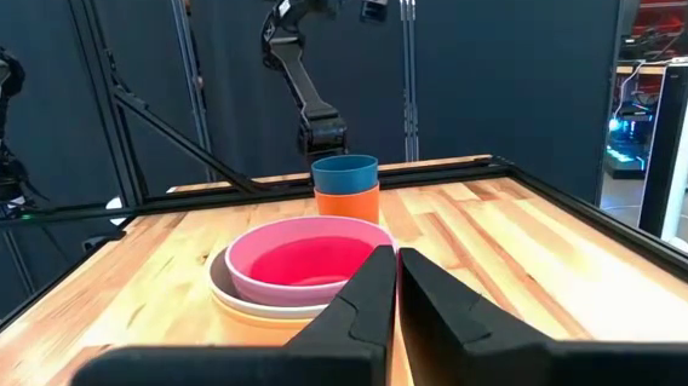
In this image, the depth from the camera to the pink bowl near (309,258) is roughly 41.3 cm.
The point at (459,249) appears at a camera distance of 50.6 cm.
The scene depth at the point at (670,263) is 41.1 cm.
